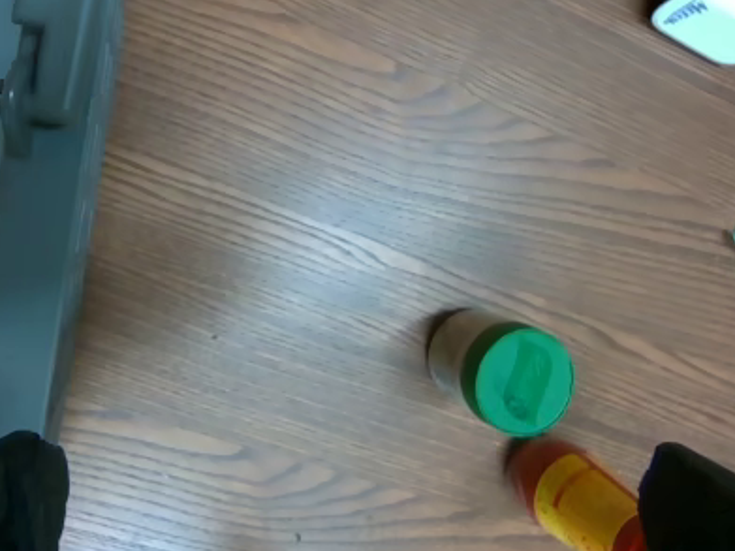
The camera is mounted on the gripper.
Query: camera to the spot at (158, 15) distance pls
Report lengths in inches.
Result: 15.0
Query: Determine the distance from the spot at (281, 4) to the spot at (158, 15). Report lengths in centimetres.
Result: 8.0
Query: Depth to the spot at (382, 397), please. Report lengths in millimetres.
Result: 439
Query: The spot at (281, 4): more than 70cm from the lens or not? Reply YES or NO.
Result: NO
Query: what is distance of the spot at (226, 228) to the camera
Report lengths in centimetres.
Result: 40.3
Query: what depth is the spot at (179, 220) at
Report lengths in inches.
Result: 15.5
